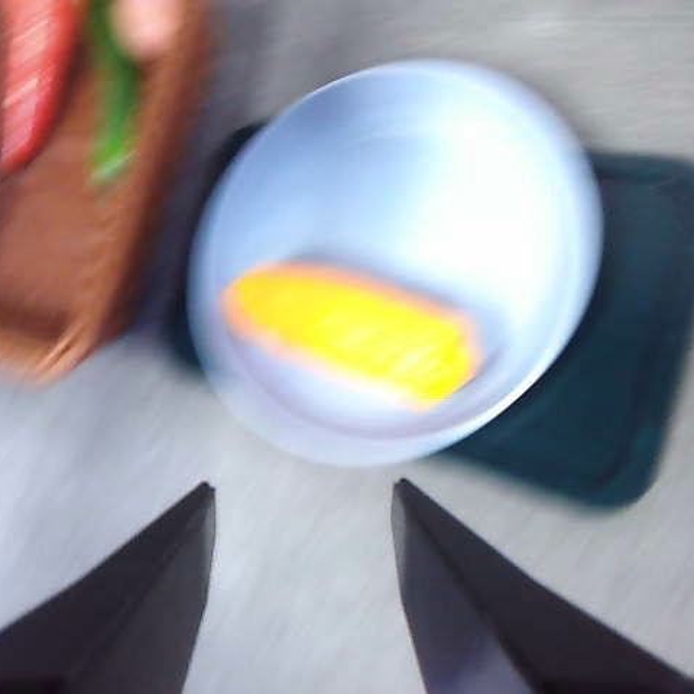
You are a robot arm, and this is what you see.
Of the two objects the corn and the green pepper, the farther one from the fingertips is the green pepper.
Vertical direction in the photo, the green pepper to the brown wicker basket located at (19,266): down.
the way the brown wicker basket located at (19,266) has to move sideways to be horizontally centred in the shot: right.
